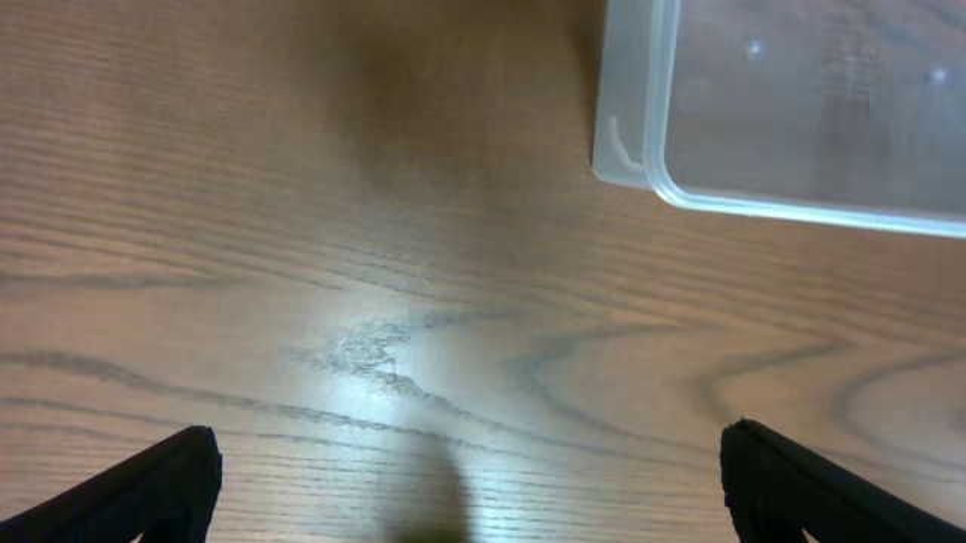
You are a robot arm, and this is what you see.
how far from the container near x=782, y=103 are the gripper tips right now 0.281 metres
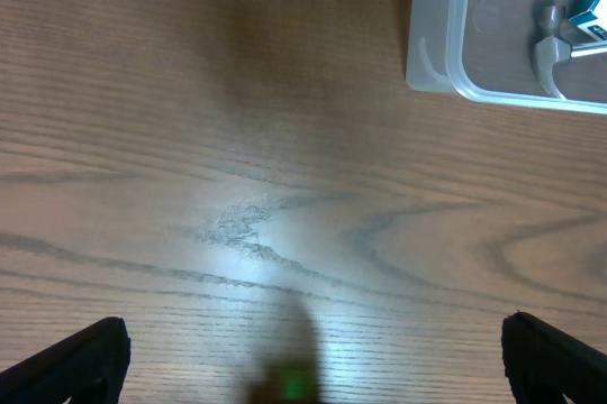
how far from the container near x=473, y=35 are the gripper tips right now 0.241 metres
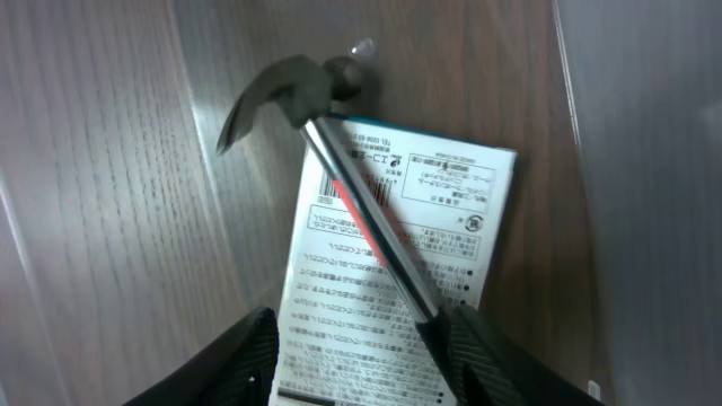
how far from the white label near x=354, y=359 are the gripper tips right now 0.053 metres
